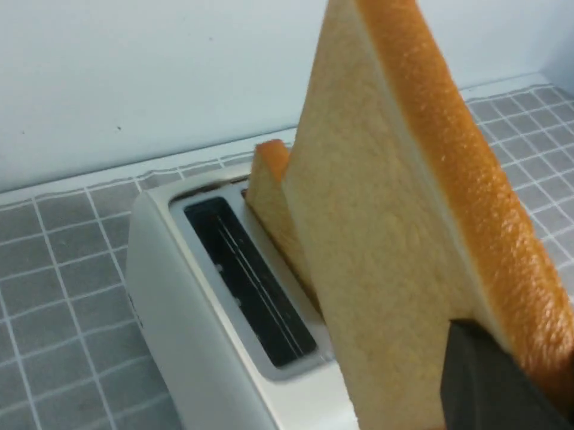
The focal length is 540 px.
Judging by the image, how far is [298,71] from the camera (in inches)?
24.69

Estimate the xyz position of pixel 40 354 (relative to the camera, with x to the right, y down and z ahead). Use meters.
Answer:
(-0.186, 0.106, 0.412)

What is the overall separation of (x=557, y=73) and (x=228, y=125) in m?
0.624

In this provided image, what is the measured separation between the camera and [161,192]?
33.6cm

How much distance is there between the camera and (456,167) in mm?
104

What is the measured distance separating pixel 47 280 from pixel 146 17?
0.242 metres

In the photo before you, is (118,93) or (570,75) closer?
(118,93)

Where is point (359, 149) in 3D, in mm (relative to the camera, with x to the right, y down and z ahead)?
(19, -17, 141)

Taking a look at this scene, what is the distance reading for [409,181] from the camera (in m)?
0.116

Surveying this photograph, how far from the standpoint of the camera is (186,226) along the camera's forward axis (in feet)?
1.072

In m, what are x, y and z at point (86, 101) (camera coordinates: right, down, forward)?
(-0.190, -0.108, 0.521)

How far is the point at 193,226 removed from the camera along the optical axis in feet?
1.091

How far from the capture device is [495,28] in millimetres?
742

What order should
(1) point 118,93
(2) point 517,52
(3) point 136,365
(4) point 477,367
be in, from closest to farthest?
(4) point 477,367
(3) point 136,365
(1) point 118,93
(2) point 517,52

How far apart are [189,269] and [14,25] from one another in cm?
26.9

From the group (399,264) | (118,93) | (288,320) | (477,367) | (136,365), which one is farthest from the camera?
(118,93)

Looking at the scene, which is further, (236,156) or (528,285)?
(236,156)

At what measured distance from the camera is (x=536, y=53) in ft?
2.775

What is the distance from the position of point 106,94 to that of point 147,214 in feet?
0.800

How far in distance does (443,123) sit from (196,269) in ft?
0.734

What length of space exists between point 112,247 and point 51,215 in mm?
62

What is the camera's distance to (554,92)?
2.940 feet

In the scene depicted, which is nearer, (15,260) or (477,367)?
(477,367)
